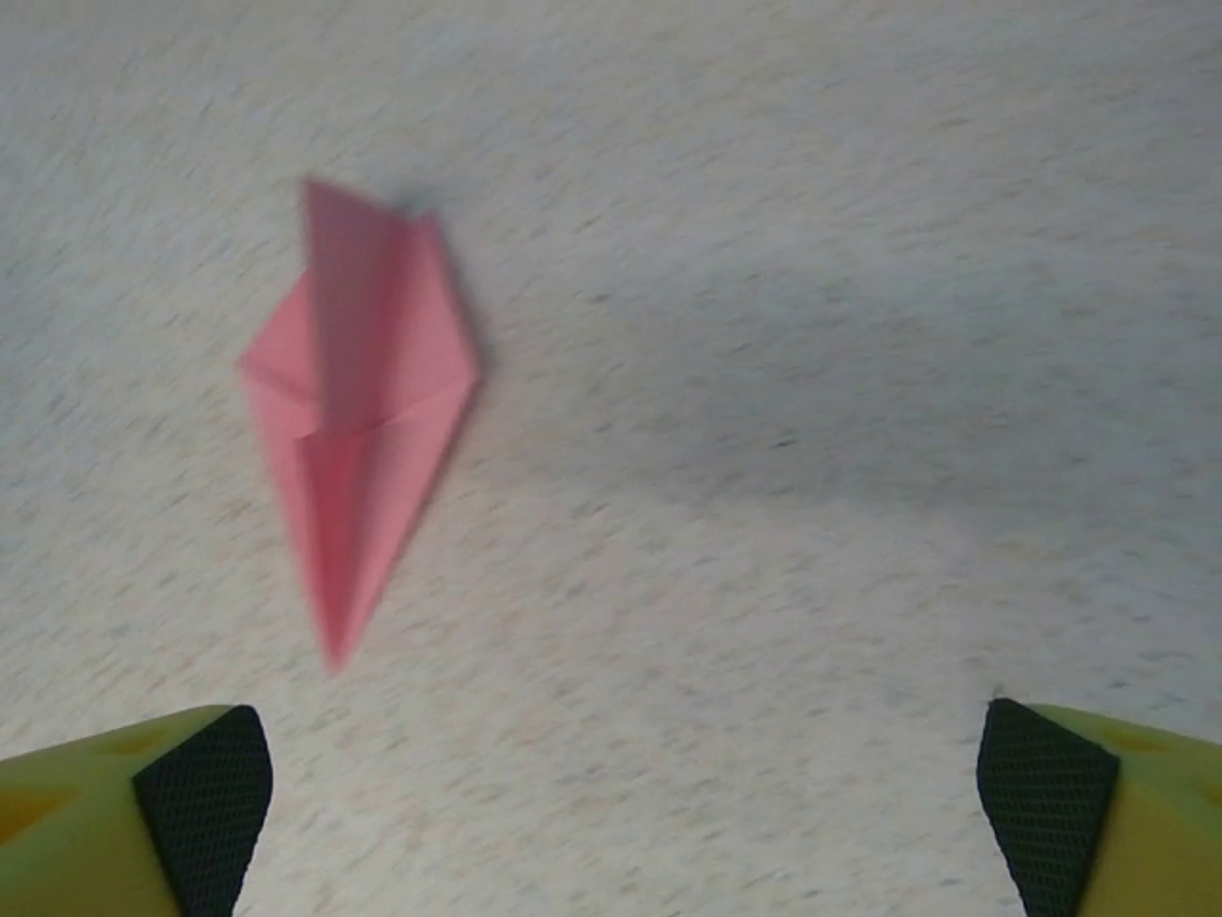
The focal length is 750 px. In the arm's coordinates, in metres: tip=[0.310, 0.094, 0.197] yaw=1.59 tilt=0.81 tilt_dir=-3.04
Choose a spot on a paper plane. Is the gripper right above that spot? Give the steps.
Paper plane: at (363, 371)
Spot straight below the gripper: (670, 737)
Error right in the image ≈ -0.120 m
Error up in the image ≈ 0.143 m
Image right, in the arm's axes = (cos(yaw), sin(yaw)) = (cos(1.59), sin(1.59)) = (-0.019, 1.000)
Image up, in the arm's axes = (-sin(yaw), cos(yaw)) = (-1.000, -0.019)
Move = error right × image right + error up × image up = -0.120 × (-0.019, 1.000) + 0.143 × (-1.000, -0.019) = (-0.141, -0.123) m
Goal = tip + move = (0.310, 0.094) + (-0.141, -0.123) = (0.169, -0.029) m
Distance to move = √((-0.141)² + (-0.123)²) = 0.187 m
Lined up (within 0.02 m)? 0.187 ≥ 0.02, so no
